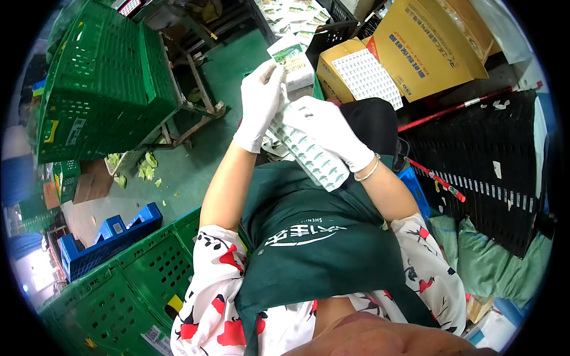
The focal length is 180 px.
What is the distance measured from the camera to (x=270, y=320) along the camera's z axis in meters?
0.170

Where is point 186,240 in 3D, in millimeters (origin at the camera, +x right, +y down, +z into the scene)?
(-261, 174, 430)

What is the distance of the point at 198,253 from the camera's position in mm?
276

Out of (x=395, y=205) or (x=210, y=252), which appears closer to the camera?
(x=210, y=252)

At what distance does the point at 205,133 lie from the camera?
1.183m

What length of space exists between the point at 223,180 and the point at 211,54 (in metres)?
1.230

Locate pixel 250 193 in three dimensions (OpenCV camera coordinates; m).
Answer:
(-0.097, 0.051, 0.567)

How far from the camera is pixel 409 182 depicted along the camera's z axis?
3.081 ft

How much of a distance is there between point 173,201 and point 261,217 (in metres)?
1.100

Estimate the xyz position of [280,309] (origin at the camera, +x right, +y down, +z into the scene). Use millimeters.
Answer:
(-1, 160, 178)

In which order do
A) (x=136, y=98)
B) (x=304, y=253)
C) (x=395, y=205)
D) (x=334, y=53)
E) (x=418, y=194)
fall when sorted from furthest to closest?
(x=418, y=194) → (x=334, y=53) → (x=136, y=98) → (x=395, y=205) → (x=304, y=253)

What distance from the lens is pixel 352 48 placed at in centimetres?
62.2

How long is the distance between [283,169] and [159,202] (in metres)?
1.263

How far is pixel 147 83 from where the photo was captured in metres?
0.464

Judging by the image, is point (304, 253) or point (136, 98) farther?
point (136, 98)

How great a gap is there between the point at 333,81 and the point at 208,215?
747 millimetres

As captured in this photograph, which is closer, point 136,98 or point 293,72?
point 293,72

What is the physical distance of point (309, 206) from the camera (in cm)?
42.8

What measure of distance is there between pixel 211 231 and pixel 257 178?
0.291 meters

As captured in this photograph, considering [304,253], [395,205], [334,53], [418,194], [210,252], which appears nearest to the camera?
[304,253]

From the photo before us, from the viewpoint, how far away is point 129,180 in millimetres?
1249

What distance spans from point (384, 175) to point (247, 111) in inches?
9.98

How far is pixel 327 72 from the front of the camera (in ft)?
2.380
